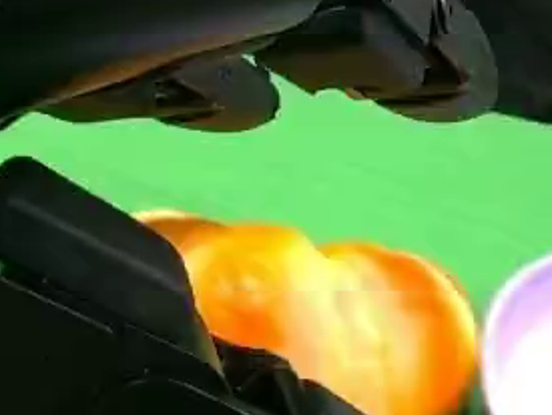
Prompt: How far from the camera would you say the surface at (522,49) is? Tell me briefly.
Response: I'd say 81.9 cm.

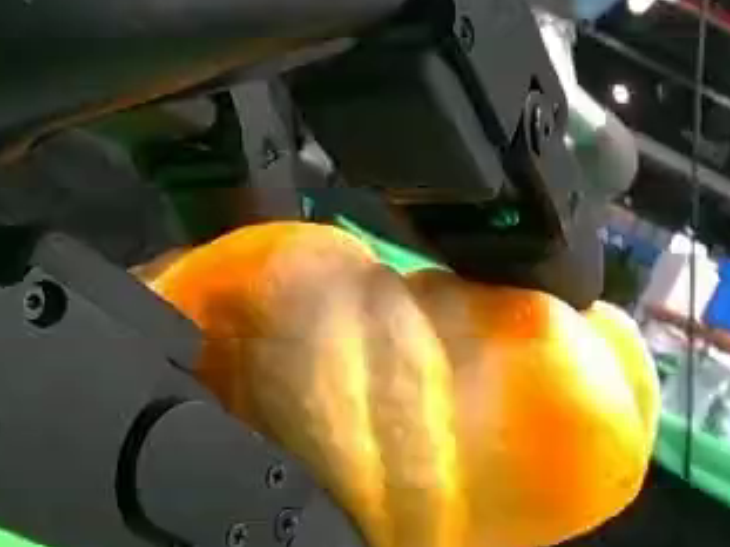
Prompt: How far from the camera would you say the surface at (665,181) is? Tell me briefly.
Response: I'd say 598.7 cm.

